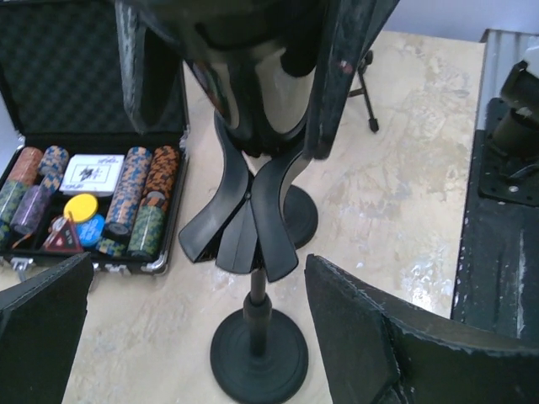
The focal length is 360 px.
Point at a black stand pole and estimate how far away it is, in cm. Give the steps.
Location: (260, 351)
Endpoints: (212, 370), (293, 322)
Apparent size = √((293 - 212)² + (370 - 322)²) = 94 px
Actual size ≈ 10.7 cm
Distance = focal length · actual size / apparent size = 360 · 10.7 / 94 = 41.0 cm
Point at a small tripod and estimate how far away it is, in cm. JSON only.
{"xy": [362, 92], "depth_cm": 56.6}
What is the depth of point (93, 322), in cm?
46.0
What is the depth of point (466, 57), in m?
0.649
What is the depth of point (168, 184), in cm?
52.3
